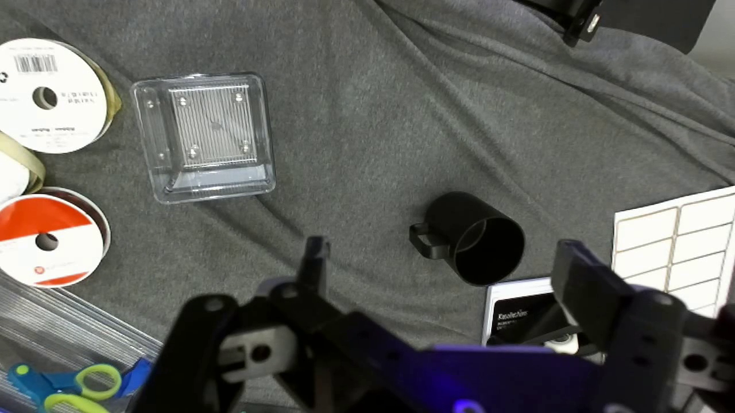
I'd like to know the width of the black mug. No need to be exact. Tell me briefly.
Probably around 8 centimeters.
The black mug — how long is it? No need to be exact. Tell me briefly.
close to 13 centimeters
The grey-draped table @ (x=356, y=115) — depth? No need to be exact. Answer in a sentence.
The depth is 47 centimeters.
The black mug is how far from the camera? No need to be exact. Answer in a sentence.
It's roughly 47 centimeters from the lens.
